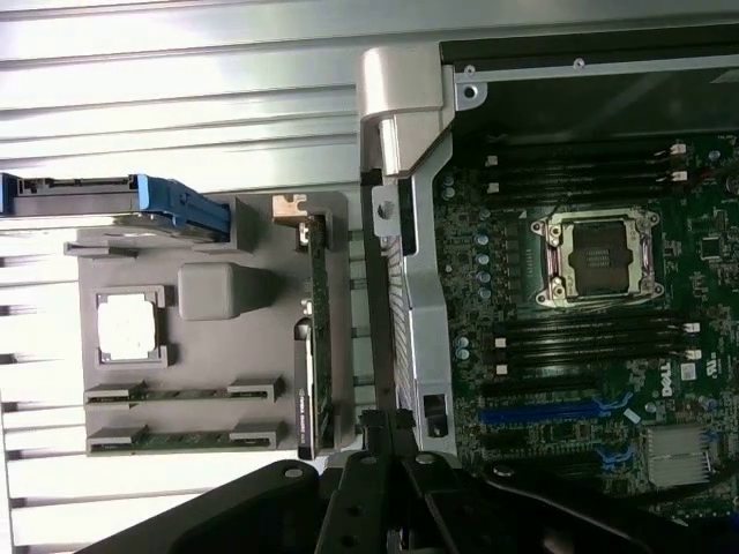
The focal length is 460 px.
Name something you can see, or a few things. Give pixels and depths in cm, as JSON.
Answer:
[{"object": "processor socket", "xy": [595, 260], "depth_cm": 35.2}]

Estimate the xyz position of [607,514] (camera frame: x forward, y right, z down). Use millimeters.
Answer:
(83, 44, 43)

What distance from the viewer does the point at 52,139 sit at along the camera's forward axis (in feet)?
1.216

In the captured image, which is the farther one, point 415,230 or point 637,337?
point 637,337

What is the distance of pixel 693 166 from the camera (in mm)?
355

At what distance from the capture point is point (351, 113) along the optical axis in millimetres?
370

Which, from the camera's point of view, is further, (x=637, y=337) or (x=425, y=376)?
(x=637, y=337)

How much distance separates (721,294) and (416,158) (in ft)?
1.003

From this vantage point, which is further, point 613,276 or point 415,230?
point 613,276

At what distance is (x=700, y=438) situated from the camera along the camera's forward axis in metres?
0.351

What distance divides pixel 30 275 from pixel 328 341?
0.254 meters

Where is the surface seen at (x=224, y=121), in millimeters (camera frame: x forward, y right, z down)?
(370, -117, -132)

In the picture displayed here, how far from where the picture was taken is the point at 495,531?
7.7 centimetres

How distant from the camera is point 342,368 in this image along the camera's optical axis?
366 millimetres

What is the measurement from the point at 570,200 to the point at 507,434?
7.46 inches

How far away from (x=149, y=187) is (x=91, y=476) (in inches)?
11.46

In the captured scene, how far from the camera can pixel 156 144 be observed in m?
0.370

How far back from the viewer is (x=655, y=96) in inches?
10.57
